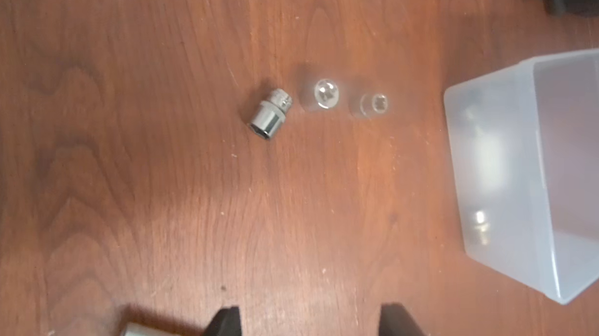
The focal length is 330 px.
Prompt: Are the gripper and the short silver socket at <321, 93> aligned to within 0.3 inches? (Y/N)
Response: N

Prompt: What depth does the camera see the short silver socket at <321, 93> at (inches)? Round it. Leave out the unit.
Response: 8

